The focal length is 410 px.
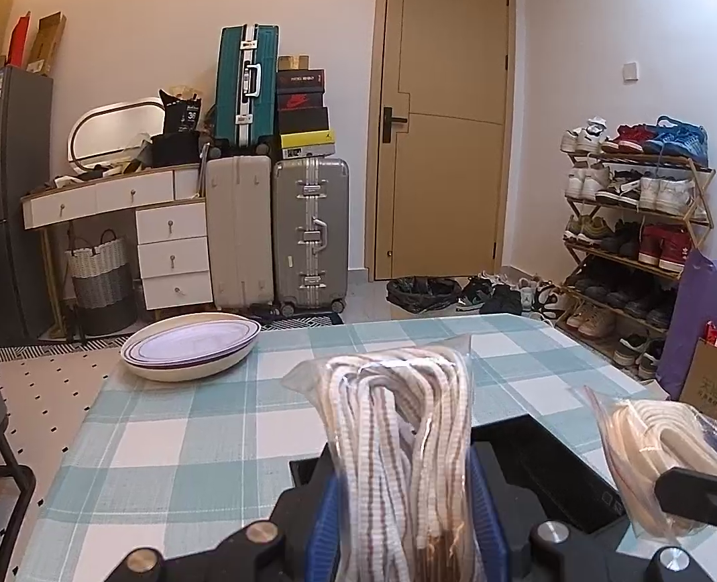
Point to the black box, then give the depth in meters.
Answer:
(553, 465), 0.238 meters

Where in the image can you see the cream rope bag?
(656, 456)

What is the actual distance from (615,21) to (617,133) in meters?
0.663

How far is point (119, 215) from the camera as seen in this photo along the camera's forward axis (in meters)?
1.905

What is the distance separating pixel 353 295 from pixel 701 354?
1709mm

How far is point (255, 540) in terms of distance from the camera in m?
0.070

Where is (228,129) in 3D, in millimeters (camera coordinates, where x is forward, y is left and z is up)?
(1702, 597, 736)

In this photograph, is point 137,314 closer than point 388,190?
Yes

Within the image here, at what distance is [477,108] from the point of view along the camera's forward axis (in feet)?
7.653

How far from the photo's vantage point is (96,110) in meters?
1.789

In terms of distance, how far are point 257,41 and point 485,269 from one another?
6.488 feet

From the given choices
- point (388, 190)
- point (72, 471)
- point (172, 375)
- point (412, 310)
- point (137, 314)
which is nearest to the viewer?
point (72, 471)

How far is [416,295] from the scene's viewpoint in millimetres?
1267

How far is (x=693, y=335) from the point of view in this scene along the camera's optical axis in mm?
1018

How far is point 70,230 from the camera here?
5.954 ft

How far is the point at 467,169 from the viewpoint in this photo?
8.017 ft

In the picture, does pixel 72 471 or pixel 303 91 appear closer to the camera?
pixel 72 471

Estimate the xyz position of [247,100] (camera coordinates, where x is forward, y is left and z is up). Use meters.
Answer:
(1.675, 0.515, 0.863)

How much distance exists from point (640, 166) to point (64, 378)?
8.217 ft
